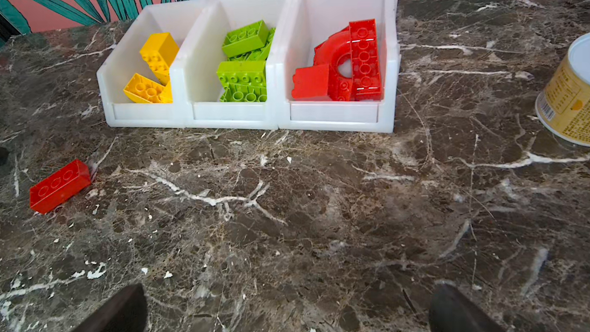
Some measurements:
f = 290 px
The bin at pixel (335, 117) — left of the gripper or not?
no
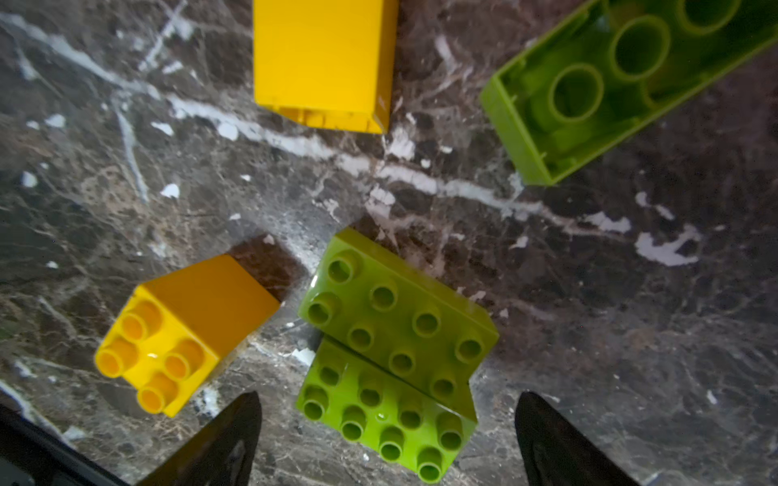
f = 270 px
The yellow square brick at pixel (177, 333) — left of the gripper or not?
yes
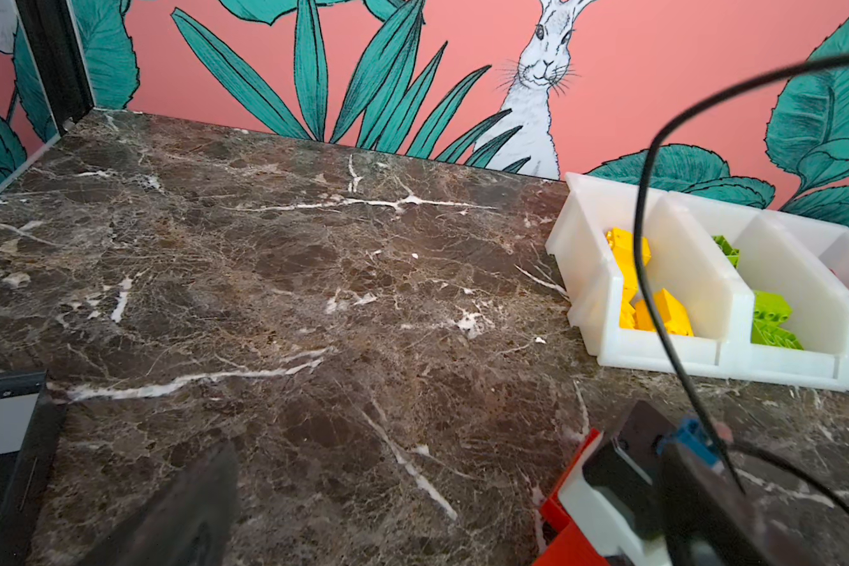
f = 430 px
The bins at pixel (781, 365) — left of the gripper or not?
no
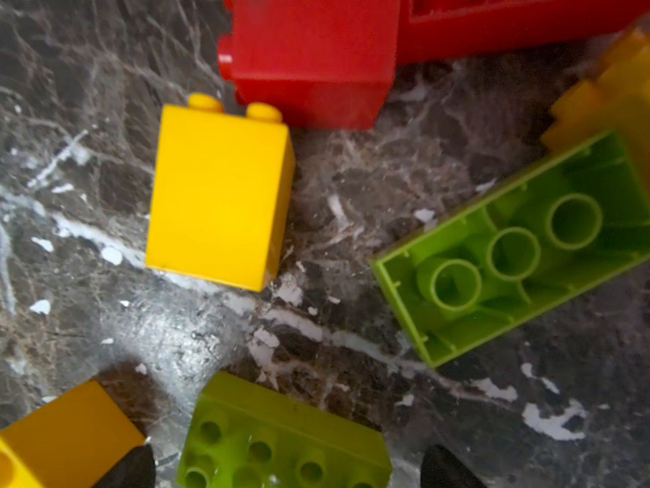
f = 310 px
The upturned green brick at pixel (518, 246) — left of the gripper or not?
no
